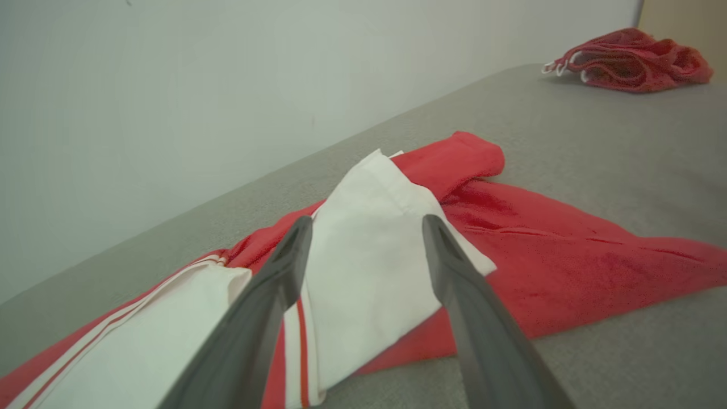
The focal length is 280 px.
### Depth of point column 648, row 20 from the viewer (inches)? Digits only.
35.2

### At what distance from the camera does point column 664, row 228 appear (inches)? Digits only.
7.5

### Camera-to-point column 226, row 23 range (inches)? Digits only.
16.4

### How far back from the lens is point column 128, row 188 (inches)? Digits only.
17.5

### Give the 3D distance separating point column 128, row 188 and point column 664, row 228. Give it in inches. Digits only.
26.3

